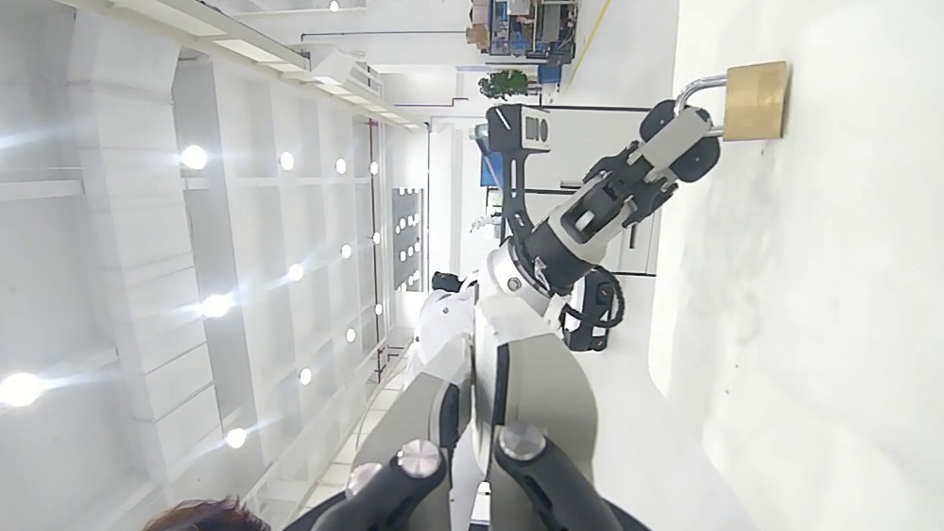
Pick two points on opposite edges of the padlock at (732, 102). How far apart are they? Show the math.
Physical size ≈ 4.3 cm
Opposite edges: (730, 68), (736, 140)
Size in the image = √((736 - 730)² + (140 - 68)²) = 72 px
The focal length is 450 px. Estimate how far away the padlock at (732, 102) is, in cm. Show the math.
Depth = focal length × physical size / size in the image = 450 × 4.3 / 72 = 26.9 cm
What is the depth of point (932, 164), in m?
0.161
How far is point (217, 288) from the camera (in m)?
4.216
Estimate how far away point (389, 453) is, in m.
0.095
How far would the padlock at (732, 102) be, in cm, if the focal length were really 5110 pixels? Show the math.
Depth = focal length × physical size / size in the image = 5110 × 4.3 / 72 = 305.2 cm
